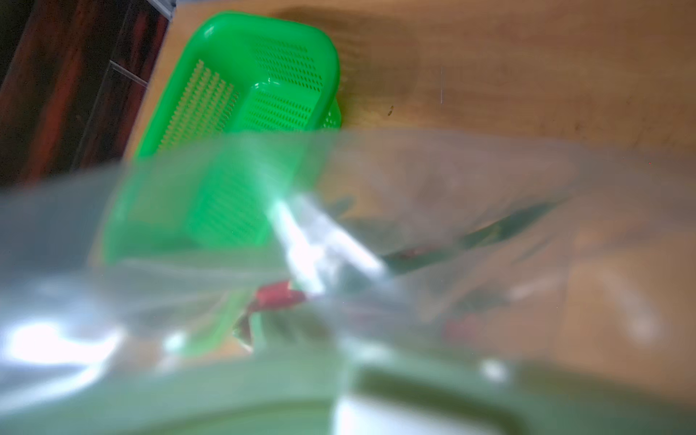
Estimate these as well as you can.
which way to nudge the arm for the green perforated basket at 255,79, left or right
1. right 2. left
2.

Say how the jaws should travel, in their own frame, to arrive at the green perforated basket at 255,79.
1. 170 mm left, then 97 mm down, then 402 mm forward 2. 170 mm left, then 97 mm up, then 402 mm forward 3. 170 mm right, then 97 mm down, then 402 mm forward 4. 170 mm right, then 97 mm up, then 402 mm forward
2.

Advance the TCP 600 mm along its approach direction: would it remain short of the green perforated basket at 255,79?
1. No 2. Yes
1.

